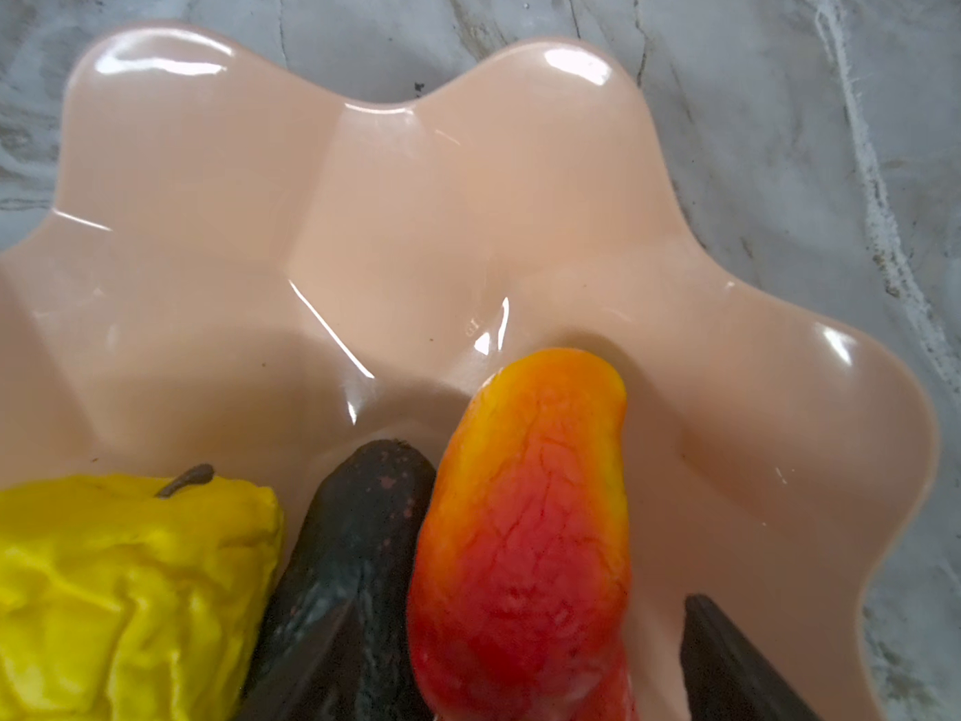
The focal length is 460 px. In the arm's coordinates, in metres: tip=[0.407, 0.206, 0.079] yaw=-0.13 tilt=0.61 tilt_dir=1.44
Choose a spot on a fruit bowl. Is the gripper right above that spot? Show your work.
Fruit bowl: pixel (292, 259)
Spot straight below the gripper: (517, 620)
Offset right in the image ≈ -0.063 m
Offset up in the image ≈ 0.081 m
Image right, in the arm's axes = (cos(yaw), sin(yaw)) = (cos(-0.13), sin(-0.13)) = (0.992, -0.130)
Image up, in the arm's axes = (-sin(yaw), cos(yaw)) = (0.130, 0.992)
Move = offset right × image right + offset up × image up = -0.063 × (0.992, -0.130) + 0.081 × (0.130, 0.992) = (-0.052, 0.089) m
Target = tip + move = (0.407, 0.206) + (-0.052, 0.089) = (0.355, 0.295) m
Length of the move = √((-0.052)² + 0.089²) = 0.103 m
Lined up (within 0.02 m)? 0.103 ≥ 0.02, so no
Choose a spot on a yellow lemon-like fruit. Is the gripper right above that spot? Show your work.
Yellow lemon-like fruit: pixel (76, 629)
Spot straight below the gripper: (517, 620)
Offset right in the image ≈ -0.075 m
Offset up in the image ≈ 0.005 m
Image right, in the arm's axes = (cos(yaw), sin(yaw)) = (cos(-0.13), sin(-0.13)) = (0.992, -0.130)
Image up, in the arm's axes = (-sin(yaw), cos(yaw)) = (0.130, 0.992)
Move = offset right × image right + offset up × image up = -0.075 × (0.992, -0.130) + 0.005 × (0.130, 0.992) = (-0.074, 0.015) m
Target = tip + move = (0.407, 0.206) + (-0.074, 0.015) = (0.333, 0.221) m
Length of the move = √((-0.074)² + 0.015²) = 0.076 m
Lined up (within 0.02 m)? 0.076 ≥ 0.02, so no
